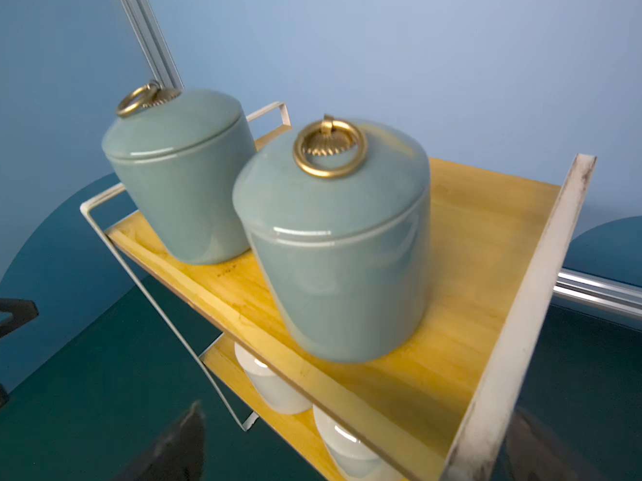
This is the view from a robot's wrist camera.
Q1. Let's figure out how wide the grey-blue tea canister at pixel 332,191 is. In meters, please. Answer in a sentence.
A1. Side to side, the width of the grey-blue tea canister at pixel 332,191 is about 0.06 meters.

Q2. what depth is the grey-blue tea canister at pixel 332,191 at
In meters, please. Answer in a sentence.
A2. The estimated depth of the grey-blue tea canister at pixel 332,191 from the camera is 0.10 meters.

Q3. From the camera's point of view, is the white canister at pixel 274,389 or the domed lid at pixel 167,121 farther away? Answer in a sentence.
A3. Checking the domed lid at pixel 167,121 against the white canister at pixel 274,389, the farther from the camera turns out to be the white canister.

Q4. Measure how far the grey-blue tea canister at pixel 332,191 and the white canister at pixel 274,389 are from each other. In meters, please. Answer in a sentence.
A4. The actual distance between the grey-blue tea canister at pixel 332,191 and the white canister at pixel 274,389 is close to 0.23 meters.

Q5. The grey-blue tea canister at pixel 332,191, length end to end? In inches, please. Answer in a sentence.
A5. Judging from the image, the grey-blue tea canister at pixel 332,191 is about 4 inches long.

